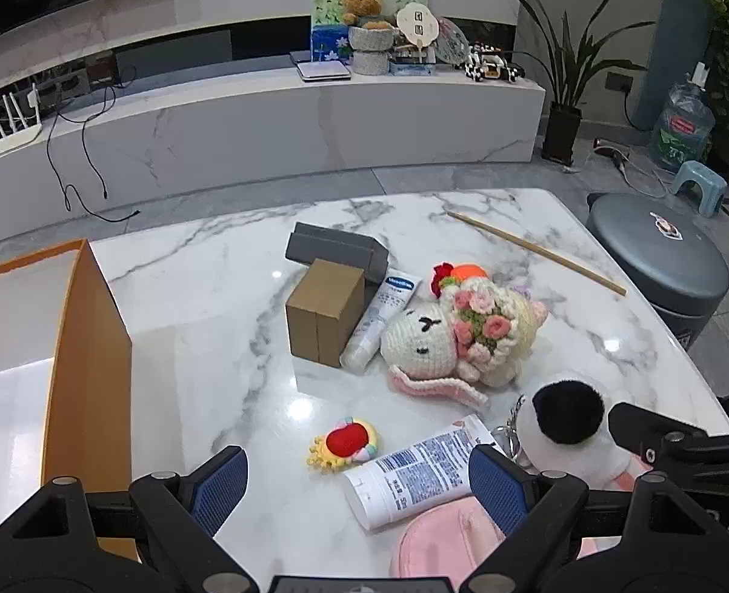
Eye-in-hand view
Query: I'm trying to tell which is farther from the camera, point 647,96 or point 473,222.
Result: Point 647,96
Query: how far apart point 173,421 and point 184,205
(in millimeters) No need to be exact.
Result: Approx. 1114mm
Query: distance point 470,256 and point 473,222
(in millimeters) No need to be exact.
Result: Approx. 63mm
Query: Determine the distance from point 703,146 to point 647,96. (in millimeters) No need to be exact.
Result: Approx. 355mm
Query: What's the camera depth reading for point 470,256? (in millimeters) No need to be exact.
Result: Approx. 454mm
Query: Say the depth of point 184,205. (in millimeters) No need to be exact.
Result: Approx. 1275mm
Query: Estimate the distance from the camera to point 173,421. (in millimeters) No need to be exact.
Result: Approx. 304mm
